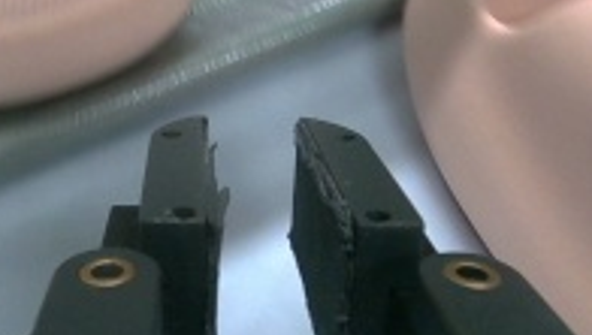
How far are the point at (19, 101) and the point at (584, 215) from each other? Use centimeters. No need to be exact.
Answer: 12cm.
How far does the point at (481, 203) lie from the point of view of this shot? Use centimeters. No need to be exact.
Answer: 15cm.
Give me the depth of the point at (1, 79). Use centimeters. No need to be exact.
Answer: 13cm.
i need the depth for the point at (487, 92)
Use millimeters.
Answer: 145mm.
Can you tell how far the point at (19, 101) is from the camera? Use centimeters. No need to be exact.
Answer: 14cm.
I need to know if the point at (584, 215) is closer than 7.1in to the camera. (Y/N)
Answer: Y.
